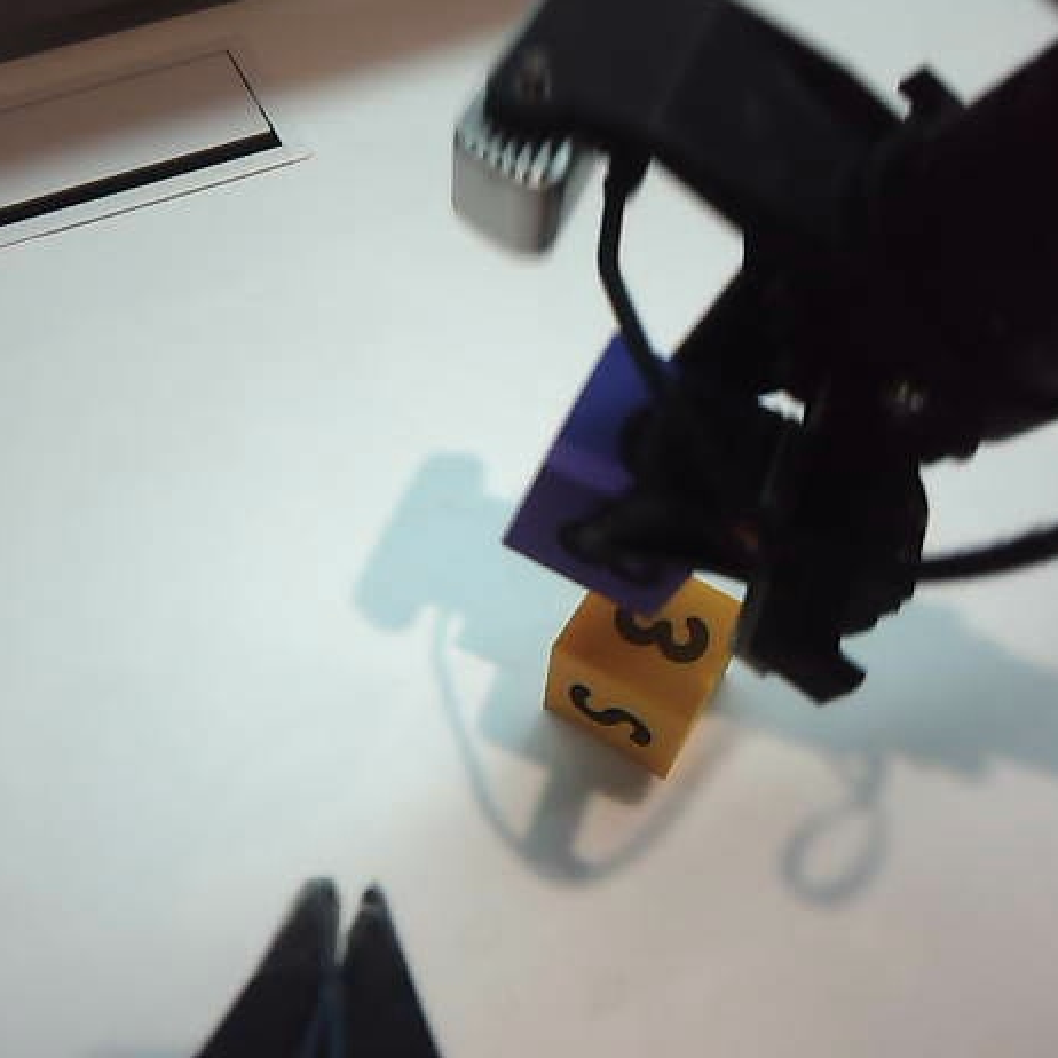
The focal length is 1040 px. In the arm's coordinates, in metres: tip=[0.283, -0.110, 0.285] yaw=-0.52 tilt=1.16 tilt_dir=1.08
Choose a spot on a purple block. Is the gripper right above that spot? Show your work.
Purple block: at (578, 498)
Where the gripper would land: below the image
Error right in the image ≈ 0.035 m
Error up in the image ≈ 0.144 m
Image right, in the arm's axes = (cos(yaw), sin(yaw)) = (cos(-0.52), sin(-0.52)) = (0.868, -0.497)
Image up, in the arm's axes = (-sin(yaw), cos(yaw)) = (0.497, 0.868)
Move = error right * image right + error up * image up = 0.035 * (0.868, -0.497) + 0.144 * (0.497, 0.868) = (0.102, 0.108) m
Target = tip + move = (0.283, -0.110) + (0.102, 0.108) = (0.385, -0.002) m
Length of the move = sqrt(0.102^2 + 0.108^2) = 0.149 m
Lined up (within 0.02 m)? 0.149 >= 0.02, so no
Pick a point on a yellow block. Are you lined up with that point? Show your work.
Yellow block: at (640, 681)
Where the gripper would land: below the image
Error right in the image ≈ 0.059 m
Error up in the image ≈ 0.135 m
Image right, in the arm's axes = (cos(yaw), sin(yaw)) = (cos(-0.52), sin(-0.52)) = (0.868, -0.497)
Image up, in the arm's axes = (-sin(yaw), cos(yaw)) = (0.497, 0.868)
Move = error right * image right + error up * image up = 0.059 * (0.868, -0.497) + 0.135 * (0.497, 0.868) = (0.118, 0.088) m
Target = tip + move = (0.283, -0.110) + (0.118, 0.088) = (0.401, -0.022) m
Length of the move = sqrt(0.118^2 + 0.088^2) = 0.147 m
Lined up (within 0.02 m)? 0.147 >= 0.02, so no
